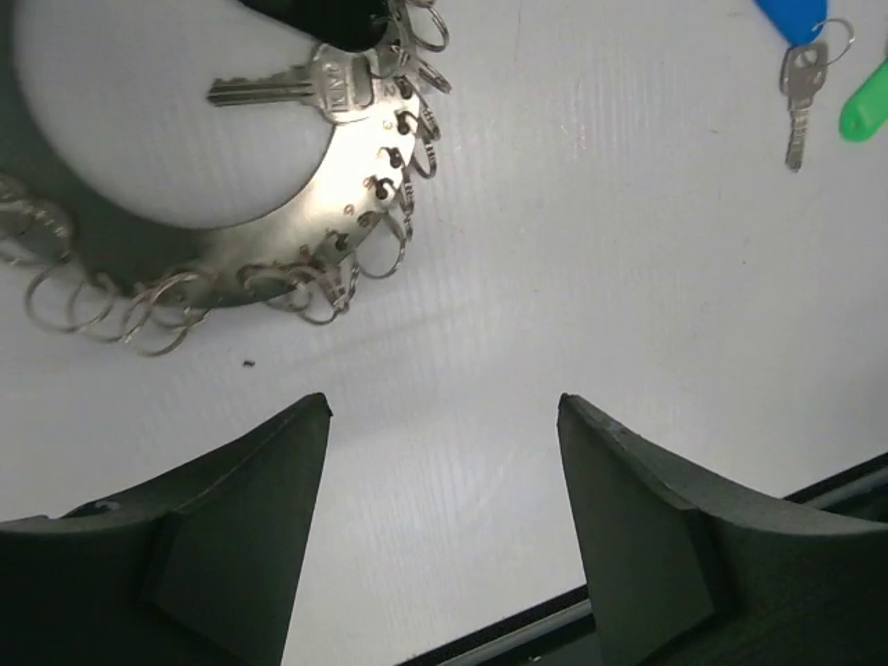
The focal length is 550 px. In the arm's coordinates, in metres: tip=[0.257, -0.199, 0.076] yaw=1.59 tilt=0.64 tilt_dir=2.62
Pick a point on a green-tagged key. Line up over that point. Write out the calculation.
Green-tagged key: pixel (865, 111)
Going straight down, the gripper lands at: (383, 333)
Offset right in the picture ≈ 0.226 m
Offset up in the picture ≈ 0.081 m
Picture right, in the arm's axes = (cos(yaw), sin(yaw)) = (cos(1.59), sin(1.59)) = (-0.019, 1.000)
Picture up, in the arm's axes = (-sin(yaw), cos(yaw)) = (-1.000, -0.019)
Move = offset right × picture right + offset up × picture up = 0.226 × (-0.019, 1.000) + 0.081 × (-1.000, -0.019) = (-0.085, 0.224) m
Goal = tip + move = (0.257, -0.199) + (-0.085, 0.224) = (0.172, 0.025) m
Distance to move = √((-0.085)² + 0.224²) = 0.240 m
Lined up before the move (within 0.02 m)? 0.240 ≥ 0.02, so no
